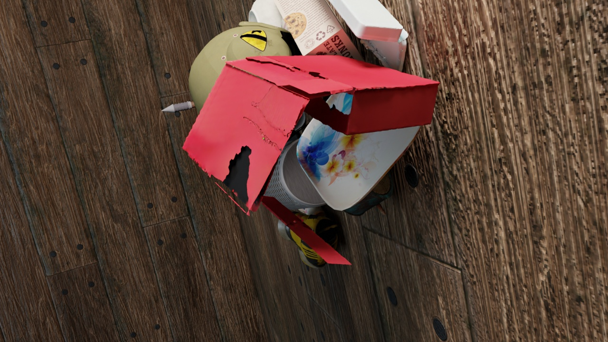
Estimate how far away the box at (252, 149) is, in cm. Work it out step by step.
Edges: (432, 79), (327, 263)
Physical size ~ 24.8 cm
Size in pixels = sqrt((432 - 327)**2 + (263 - 79)**2) = 212 px
Focal length ~ 440 px
Distance from the camera = focal length * physical size / size in pixels = 440 * 24.8 / 212 = 51.5 cm
